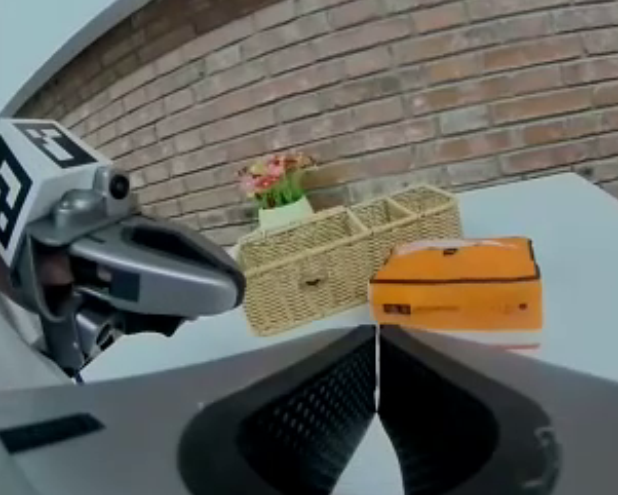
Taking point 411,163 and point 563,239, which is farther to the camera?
point 411,163

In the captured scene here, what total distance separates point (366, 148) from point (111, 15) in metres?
0.81

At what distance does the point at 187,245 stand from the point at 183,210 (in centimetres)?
79.8

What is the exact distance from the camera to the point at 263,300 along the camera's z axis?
0.38 m

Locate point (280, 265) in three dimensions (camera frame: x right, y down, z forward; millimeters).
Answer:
(-33, 21, 365)

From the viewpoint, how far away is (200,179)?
0.90 meters

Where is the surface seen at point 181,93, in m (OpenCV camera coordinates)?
(-0.374, -0.413, 0.804)

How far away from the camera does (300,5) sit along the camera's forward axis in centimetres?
59.2

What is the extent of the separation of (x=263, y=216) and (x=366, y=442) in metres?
0.54

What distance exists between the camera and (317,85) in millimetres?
661

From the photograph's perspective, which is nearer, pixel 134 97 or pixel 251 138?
pixel 251 138

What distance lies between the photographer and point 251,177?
24.85 inches

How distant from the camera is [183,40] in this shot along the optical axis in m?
0.73

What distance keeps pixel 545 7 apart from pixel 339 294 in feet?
2.30

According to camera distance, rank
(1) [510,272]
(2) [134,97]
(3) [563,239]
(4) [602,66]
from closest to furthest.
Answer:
1. (1) [510,272]
2. (3) [563,239]
3. (4) [602,66]
4. (2) [134,97]

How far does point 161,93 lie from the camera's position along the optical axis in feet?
2.72

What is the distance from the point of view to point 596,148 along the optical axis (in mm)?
483

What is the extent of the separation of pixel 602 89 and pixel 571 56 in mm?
105

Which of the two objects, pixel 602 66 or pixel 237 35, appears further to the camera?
pixel 237 35

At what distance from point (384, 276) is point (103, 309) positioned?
0.22 meters

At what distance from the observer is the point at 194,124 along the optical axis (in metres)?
0.83

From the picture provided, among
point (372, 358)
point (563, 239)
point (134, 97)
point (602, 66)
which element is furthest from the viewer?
point (134, 97)

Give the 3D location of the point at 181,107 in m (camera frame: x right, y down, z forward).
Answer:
(-0.375, -0.378, 0.822)
